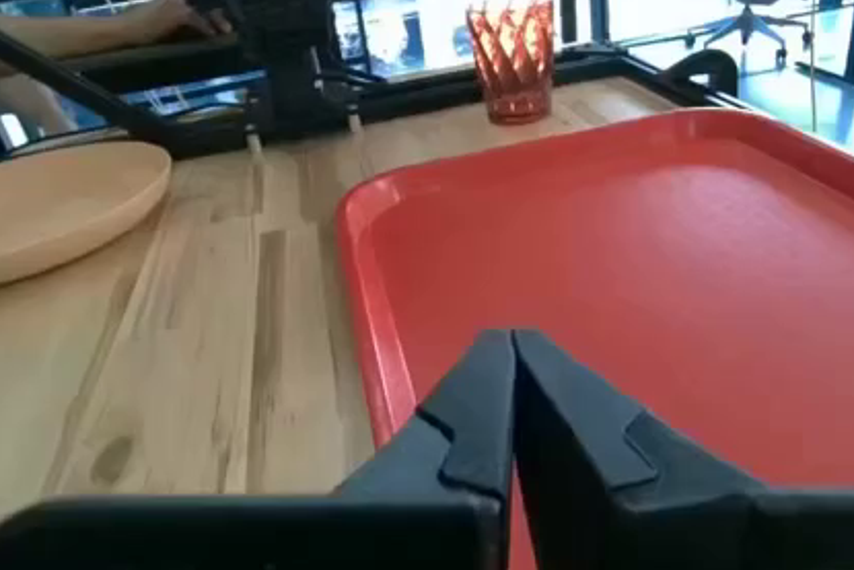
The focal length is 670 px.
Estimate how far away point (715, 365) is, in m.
0.32
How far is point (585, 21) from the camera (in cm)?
366.0
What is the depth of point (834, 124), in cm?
272.6
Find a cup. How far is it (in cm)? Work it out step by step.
Position in the image: (511, 31)
Opposite edges: (509, 4), (523, 123)
Size in pixels = √((523 − 509)² + (123 − 4)²) = 120 px
Real size ≈ 11.4 cm
Depth = focal length × real size ÷ size in pixels = 670 × 11.4 ÷ 120 = 63.6 cm
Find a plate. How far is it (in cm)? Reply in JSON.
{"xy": [9, 221], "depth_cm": 60.4}
